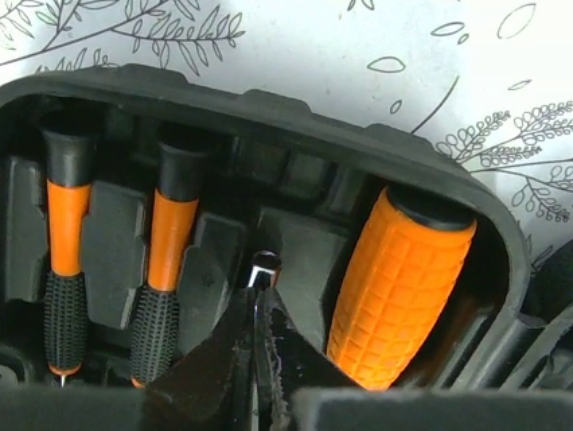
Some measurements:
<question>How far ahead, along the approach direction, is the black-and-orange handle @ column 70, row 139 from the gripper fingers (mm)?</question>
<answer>18 mm</answer>
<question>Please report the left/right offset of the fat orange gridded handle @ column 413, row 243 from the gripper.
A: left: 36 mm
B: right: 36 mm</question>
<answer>B</answer>
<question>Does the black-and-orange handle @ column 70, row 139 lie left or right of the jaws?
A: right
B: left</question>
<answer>B</answer>
